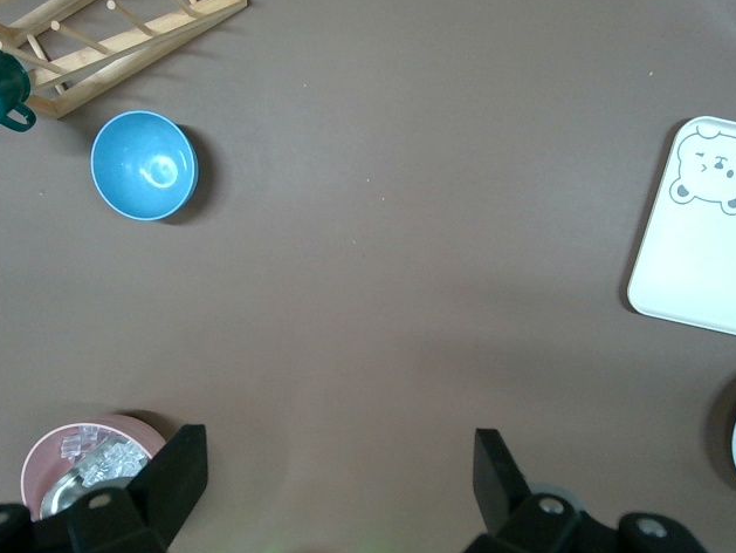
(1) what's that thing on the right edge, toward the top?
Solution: it's a white tray with a cartoon bear face on it.
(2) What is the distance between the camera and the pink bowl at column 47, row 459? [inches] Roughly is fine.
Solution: 25 inches
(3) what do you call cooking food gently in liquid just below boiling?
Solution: simmering
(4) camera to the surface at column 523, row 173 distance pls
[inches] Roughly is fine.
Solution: 24 inches
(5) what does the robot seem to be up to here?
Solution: scooping clear cubes from a container
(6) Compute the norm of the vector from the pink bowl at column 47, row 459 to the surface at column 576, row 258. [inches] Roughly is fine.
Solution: 31 inches
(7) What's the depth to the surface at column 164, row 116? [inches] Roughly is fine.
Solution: 24 inches
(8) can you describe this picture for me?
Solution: a gripper's dark fingers reach over a grey-brown surface with a pink container of clear cubes, a blue bowl, a white tray with a bear drawing, and a wooden rack holding a green mug.
